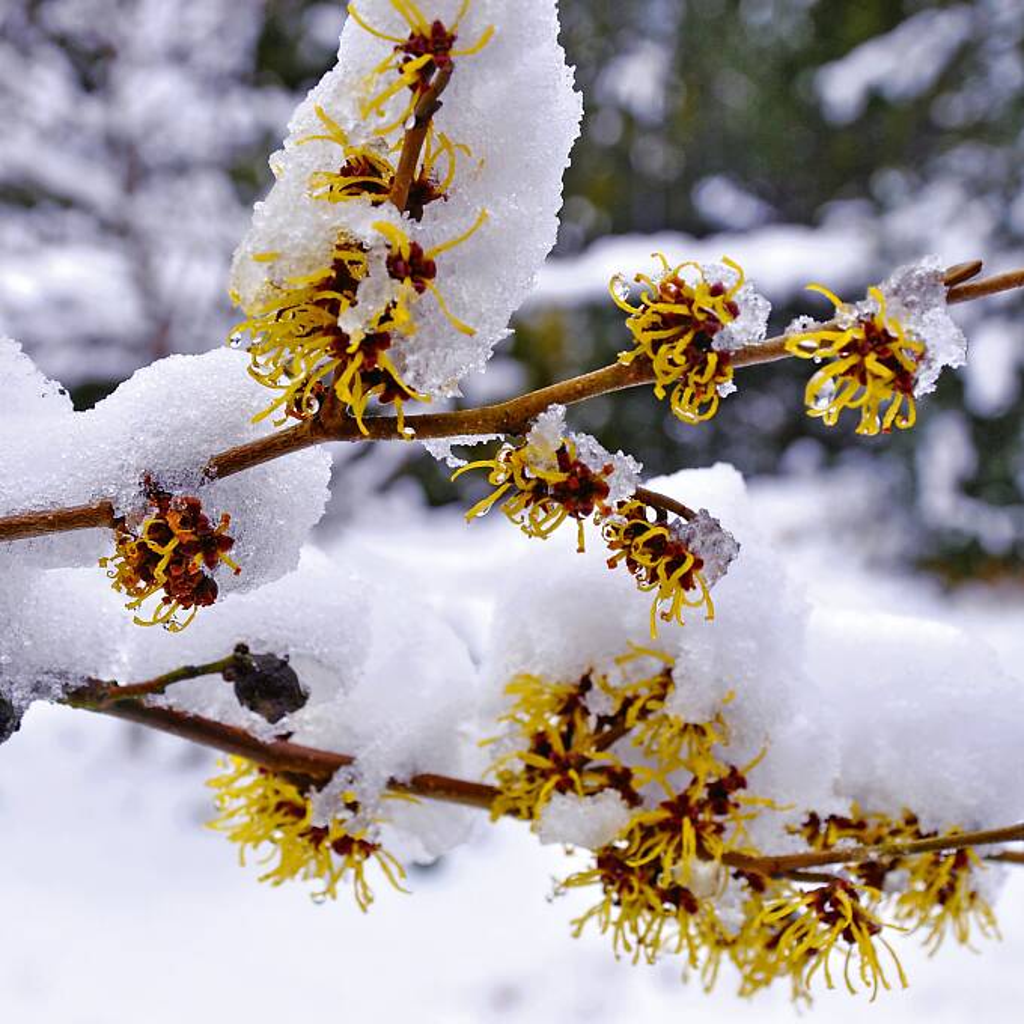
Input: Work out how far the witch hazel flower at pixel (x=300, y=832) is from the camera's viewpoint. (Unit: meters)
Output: 0.265
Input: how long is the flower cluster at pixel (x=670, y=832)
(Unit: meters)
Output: 0.079
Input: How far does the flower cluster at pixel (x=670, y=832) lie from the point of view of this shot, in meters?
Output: 0.251
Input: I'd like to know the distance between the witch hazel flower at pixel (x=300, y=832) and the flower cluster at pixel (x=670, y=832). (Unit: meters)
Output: 0.064
